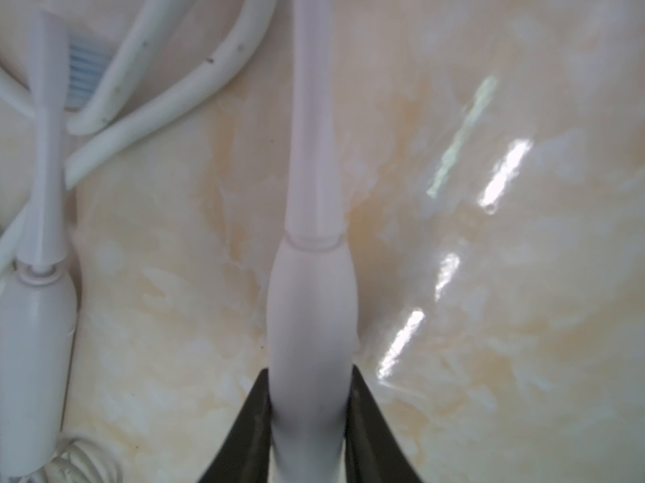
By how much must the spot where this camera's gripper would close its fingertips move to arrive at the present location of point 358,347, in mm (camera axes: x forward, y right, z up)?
(5, 18, 11)

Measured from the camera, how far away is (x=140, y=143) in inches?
3.37

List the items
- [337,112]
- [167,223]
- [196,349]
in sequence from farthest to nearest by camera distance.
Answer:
[196,349] → [167,223] → [337,112]

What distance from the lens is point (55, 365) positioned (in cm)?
11.8

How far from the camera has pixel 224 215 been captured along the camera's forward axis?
0.298 ft

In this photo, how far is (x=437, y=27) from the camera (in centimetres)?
6.4

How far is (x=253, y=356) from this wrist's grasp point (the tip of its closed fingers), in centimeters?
2.9

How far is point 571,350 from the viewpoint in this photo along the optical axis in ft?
0.29

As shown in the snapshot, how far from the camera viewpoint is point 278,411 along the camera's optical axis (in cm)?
7.6

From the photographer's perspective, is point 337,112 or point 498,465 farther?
point 498,465

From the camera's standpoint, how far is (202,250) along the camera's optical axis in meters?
0.10

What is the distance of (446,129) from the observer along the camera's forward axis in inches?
2.82

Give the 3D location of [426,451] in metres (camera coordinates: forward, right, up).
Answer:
(0.115, 0.042, -0.079)

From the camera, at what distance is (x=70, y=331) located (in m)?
0.11

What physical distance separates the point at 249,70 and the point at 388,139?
0.04m

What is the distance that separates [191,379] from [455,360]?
0.370ft

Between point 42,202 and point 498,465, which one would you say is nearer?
point 42,202

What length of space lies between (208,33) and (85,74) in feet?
0.12

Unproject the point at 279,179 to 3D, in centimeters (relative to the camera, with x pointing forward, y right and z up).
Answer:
(8.3, -1.4, 1.8)

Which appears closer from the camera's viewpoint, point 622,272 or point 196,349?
point 622,272

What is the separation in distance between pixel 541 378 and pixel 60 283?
0.577ft

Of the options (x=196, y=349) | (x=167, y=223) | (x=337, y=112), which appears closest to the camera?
(x=337, y=112)

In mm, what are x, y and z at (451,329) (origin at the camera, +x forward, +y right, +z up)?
(93, 42, -27)

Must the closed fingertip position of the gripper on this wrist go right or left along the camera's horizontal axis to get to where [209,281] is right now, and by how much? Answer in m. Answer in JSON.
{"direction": "left", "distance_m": 0.039}

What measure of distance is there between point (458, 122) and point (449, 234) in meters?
0.03

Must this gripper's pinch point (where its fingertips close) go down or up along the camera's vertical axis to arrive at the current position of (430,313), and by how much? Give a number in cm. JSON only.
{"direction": "up", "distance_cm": 2.5}
